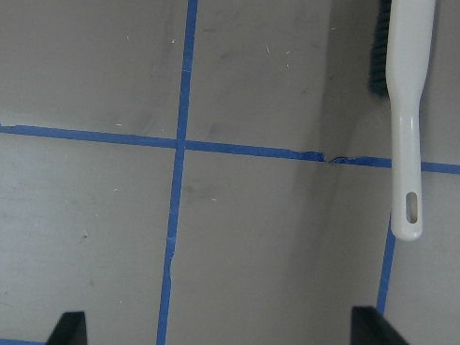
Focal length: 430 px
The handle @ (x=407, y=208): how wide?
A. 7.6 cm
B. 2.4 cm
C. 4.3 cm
B. 2.4 cm
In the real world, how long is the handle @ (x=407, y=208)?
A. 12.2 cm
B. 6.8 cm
A. 12.2 cm
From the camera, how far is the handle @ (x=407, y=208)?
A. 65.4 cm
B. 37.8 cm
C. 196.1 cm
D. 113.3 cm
B. 37.8 cm
